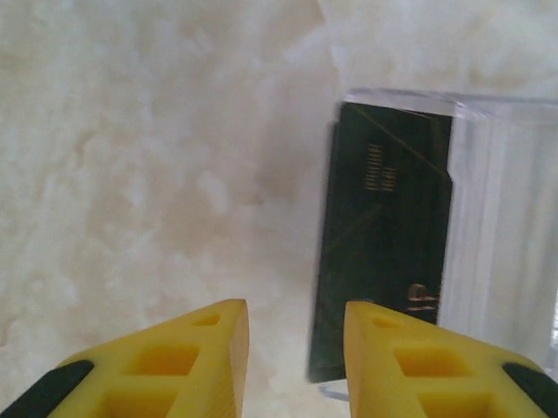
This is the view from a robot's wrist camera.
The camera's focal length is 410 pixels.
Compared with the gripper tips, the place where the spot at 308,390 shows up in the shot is lower.
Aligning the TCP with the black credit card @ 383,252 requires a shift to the right.
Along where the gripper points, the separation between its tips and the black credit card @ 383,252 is 4 cm.
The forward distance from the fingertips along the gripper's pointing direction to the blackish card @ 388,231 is 4 cm.
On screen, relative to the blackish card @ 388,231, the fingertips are lower.
